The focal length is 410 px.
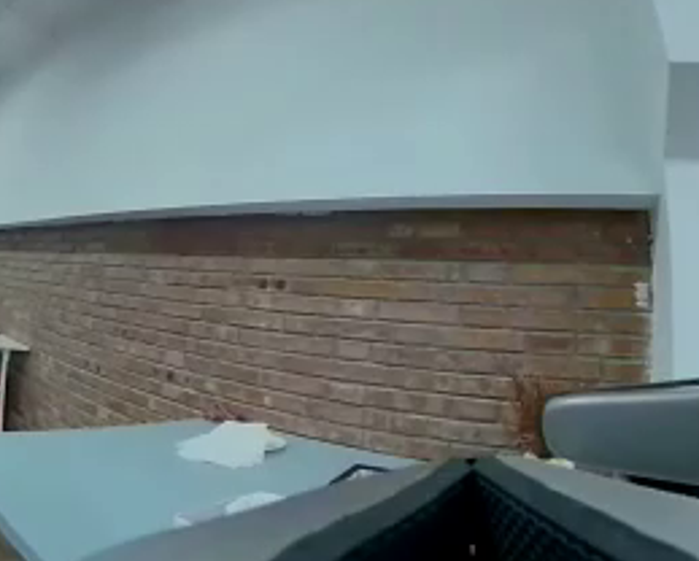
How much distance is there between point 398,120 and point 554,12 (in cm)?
55.0

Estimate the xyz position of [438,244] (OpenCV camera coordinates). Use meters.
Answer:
(0.238, -0.099, 1.085)

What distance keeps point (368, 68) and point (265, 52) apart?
48.6 cm

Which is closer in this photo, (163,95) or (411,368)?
(411,368)

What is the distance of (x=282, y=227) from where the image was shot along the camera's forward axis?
136.3 cm

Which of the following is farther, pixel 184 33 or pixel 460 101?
pixel 184 33

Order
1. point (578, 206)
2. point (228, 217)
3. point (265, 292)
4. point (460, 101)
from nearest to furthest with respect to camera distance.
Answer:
point (578, 206) → point (460, 101) → point (265, 292) → point (228, 217)

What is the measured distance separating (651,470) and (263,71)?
1576 millimetres

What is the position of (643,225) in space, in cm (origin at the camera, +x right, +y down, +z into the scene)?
(71.3, -13.6, 82.3)

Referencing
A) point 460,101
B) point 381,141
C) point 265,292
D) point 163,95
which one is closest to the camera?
point 460,101

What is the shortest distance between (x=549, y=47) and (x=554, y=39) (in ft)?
0.11

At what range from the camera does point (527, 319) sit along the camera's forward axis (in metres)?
0.93

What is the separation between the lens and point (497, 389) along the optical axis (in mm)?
936

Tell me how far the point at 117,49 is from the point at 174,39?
0.60 m

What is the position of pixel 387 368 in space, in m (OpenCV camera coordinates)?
(0.096, 0.237, 1.090)

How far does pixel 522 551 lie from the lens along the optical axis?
0.08m

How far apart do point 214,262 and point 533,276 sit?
1082 millimetres

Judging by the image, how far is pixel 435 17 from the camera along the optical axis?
1089 mm

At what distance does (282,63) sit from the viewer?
4.444 feet

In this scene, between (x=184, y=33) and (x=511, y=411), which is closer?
(x=511, y=411)

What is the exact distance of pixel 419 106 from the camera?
41.14 inches

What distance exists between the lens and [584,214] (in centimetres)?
90.3

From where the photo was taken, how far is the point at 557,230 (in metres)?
0.93
